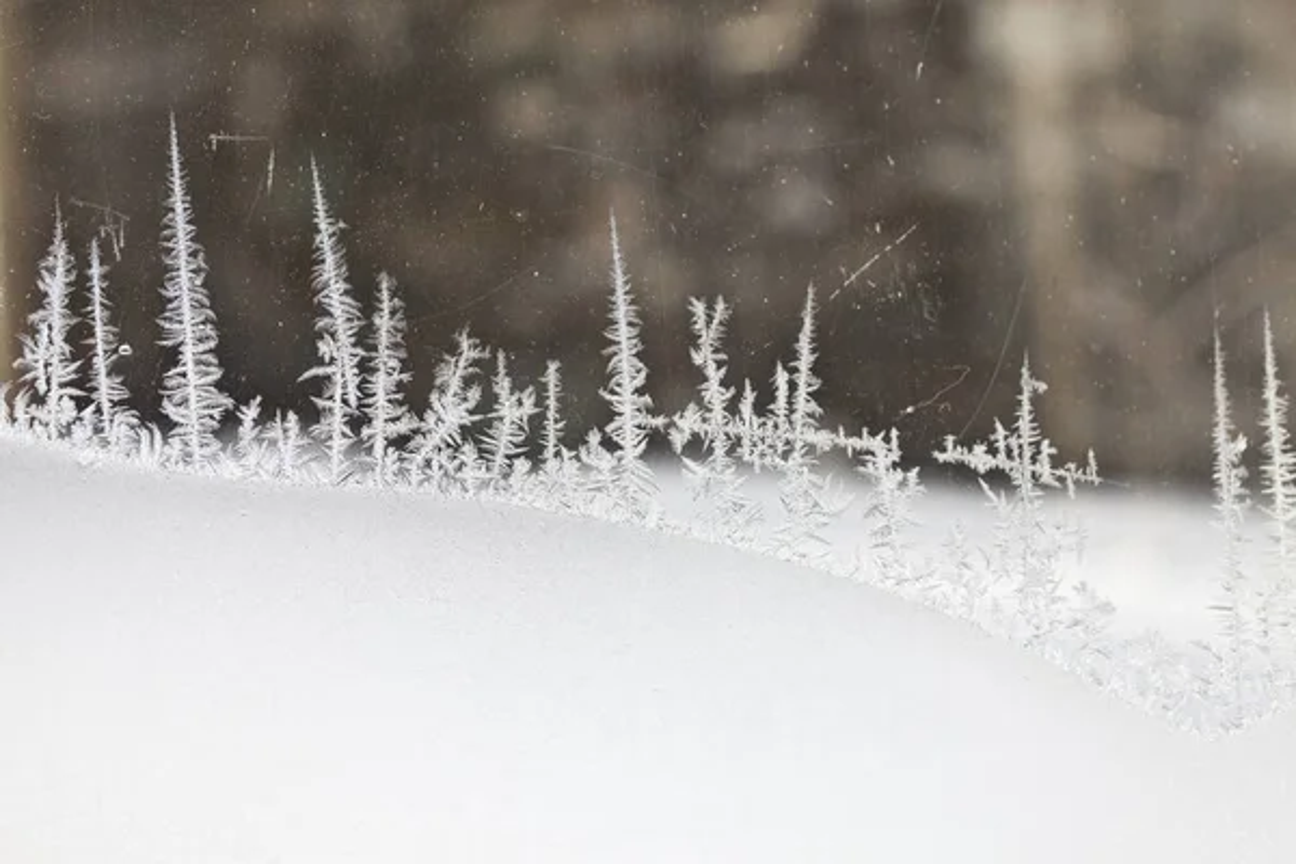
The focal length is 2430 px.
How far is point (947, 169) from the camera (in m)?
0.171
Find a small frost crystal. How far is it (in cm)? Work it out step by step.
Pixel: (189, 329)
Opposite edges: (171, 117), (197, 467)
Size in pixels = sqrt((197 - 171)**2 + (467 - 117)**2) = 351 px
Real size ~ 2.5 cm
Distance from the camera = focal length * real size / size in pixels = 2430 * 2.5 / 351 = 17.3 cm
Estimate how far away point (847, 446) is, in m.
0.169
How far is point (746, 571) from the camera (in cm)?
16.6
